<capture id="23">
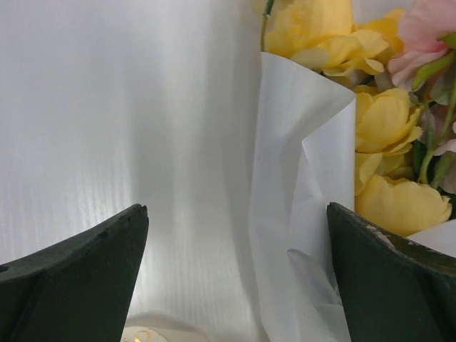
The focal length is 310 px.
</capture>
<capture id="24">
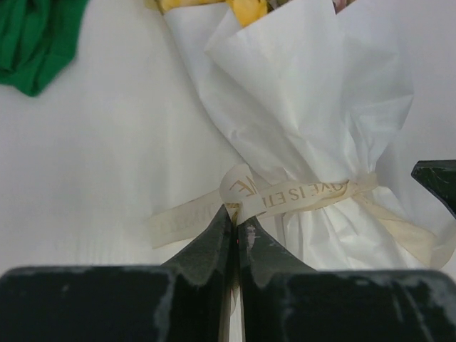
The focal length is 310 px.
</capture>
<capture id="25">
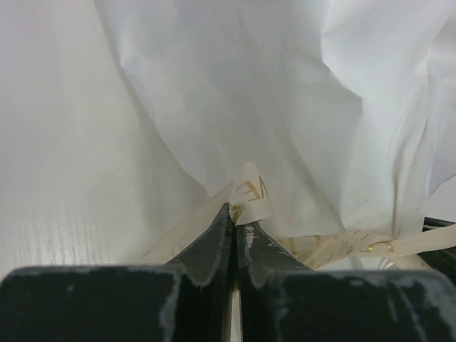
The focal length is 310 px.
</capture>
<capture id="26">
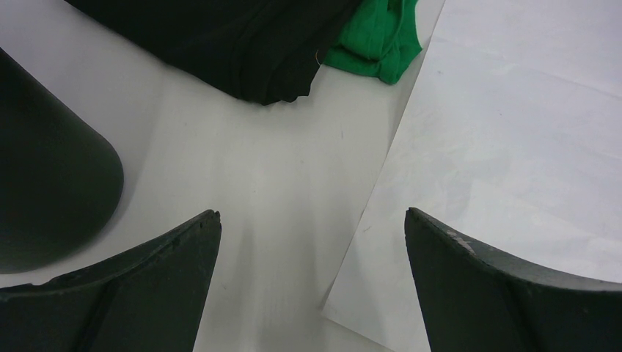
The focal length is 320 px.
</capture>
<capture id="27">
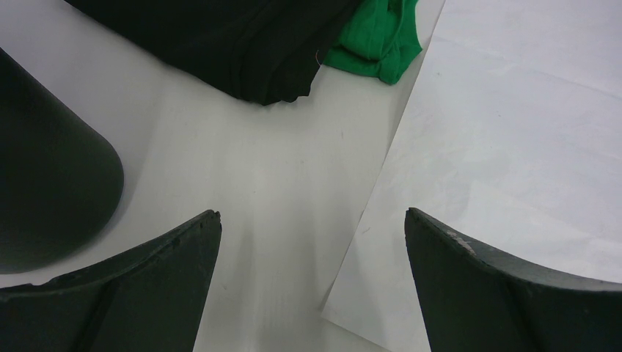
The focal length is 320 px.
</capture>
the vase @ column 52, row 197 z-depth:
152 mm
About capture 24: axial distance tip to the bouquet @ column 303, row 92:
98 mm
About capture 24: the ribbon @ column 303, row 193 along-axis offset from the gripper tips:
57 mm
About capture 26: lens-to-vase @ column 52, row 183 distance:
151 mm
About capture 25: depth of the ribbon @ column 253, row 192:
127 mm
